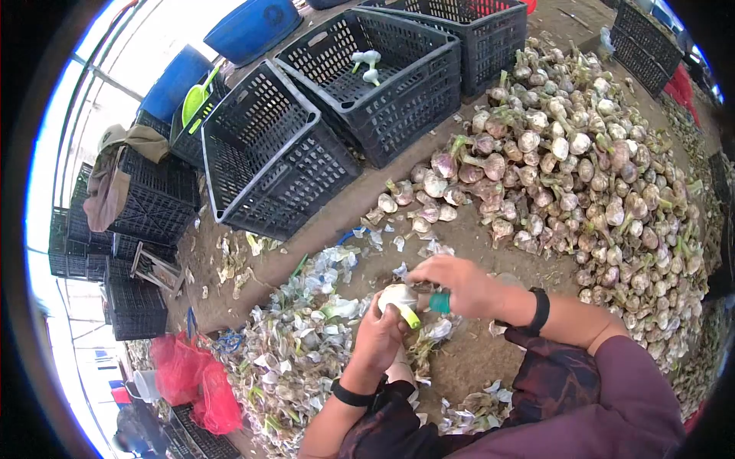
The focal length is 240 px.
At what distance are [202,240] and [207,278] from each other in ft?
0.523

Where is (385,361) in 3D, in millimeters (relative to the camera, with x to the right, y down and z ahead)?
(-4, 186, 310)

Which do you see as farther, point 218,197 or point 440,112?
point 440,112

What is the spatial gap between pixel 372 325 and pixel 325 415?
0.528ft

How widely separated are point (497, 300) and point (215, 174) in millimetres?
621

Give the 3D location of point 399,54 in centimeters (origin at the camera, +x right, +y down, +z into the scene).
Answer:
(3.0, -51.3, 52.9)

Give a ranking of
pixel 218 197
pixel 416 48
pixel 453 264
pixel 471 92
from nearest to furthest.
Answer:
pixel 453 264 → pixel 218 197 → pixel 416 48 → pixel 471 92

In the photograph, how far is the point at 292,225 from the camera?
0.567m

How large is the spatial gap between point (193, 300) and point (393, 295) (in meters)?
0.852

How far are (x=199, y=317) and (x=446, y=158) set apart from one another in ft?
3.234

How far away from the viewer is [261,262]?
0.593m

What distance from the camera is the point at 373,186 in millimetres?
608

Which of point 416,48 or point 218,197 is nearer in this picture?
point 218,197

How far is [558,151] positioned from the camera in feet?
1.316

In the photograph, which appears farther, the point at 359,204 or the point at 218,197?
the point at 359,204

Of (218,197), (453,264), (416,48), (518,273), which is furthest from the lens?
(518,273)

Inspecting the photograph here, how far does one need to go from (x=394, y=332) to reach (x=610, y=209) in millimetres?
551

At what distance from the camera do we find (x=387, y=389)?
12.05 inches

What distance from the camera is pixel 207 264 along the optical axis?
664mm

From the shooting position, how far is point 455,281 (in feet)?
0.877

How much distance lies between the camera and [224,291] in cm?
62.2

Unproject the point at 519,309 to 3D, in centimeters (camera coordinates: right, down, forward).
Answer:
(16.9, 9.6, 26.0)

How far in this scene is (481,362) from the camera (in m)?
0.539
